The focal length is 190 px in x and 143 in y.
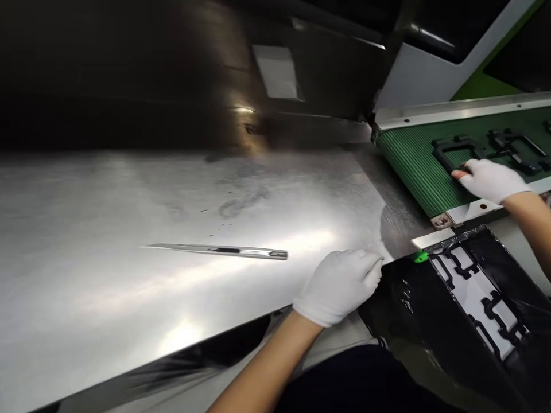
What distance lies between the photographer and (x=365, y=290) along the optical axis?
248 millimetres

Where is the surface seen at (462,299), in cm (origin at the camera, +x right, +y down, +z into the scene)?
(60.2, 46.0, 46.1)

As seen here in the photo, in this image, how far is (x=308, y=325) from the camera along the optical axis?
0.26m

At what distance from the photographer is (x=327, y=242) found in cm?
34.7

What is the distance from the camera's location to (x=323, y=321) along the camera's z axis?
25.2cm

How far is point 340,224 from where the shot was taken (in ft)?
1.20

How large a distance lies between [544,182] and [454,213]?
0.881ft

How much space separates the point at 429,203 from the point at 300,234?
274mm

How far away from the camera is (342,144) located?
0.51 meters

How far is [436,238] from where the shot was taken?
32.3 centimetres

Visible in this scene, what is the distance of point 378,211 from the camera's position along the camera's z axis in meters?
0.37

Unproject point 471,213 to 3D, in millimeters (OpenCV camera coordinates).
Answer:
(345, 20, 242)

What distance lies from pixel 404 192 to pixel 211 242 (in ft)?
1.30

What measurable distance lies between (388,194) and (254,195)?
277mm

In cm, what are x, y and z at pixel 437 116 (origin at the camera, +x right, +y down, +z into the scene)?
(37.6, -32.2, 36.5)

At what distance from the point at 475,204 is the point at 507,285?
2.067ft

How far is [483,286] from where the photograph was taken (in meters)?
0.46

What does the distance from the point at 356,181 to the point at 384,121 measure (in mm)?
211
